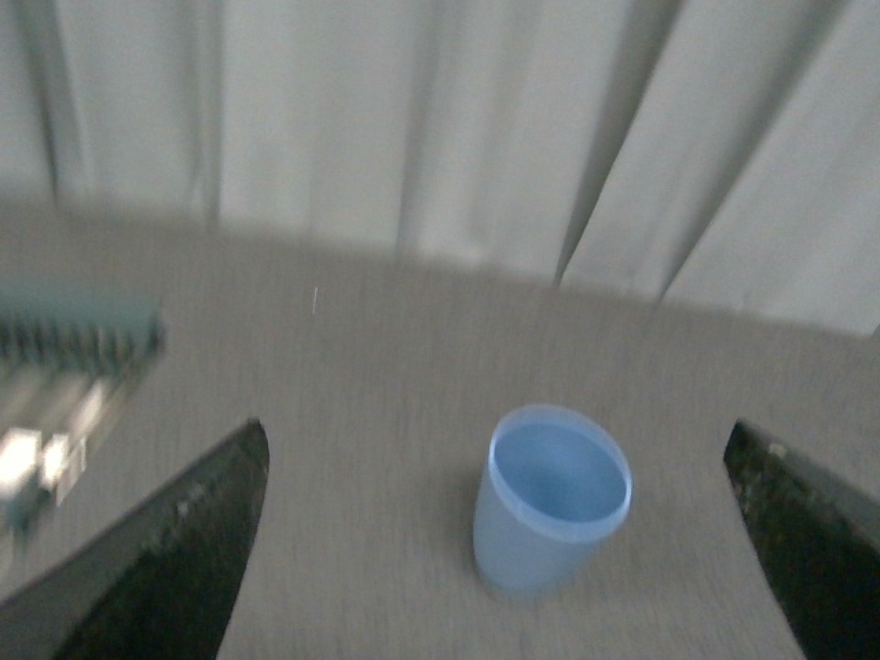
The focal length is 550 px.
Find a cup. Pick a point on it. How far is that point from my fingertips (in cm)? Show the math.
Where the fingertips would meet: pixel (495, 438), depth ≈ 10.2 cm
Cup: pixel (554, 495), depth ≈ 35.4 cm
Forward = object depth − fingertip depth = 35.4 − 10.2 = 25.2 cm
Right of the fingertips ≈ 6.4 cm
Down from the fingertips ≈ 8.3 cm
Distance = √(forward² + right² + down²) = √(25.2² + 6.4² + 8.3²) = 27.3 cm
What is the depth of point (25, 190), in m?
0.601
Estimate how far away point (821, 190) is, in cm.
55.0
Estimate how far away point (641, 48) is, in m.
0.495
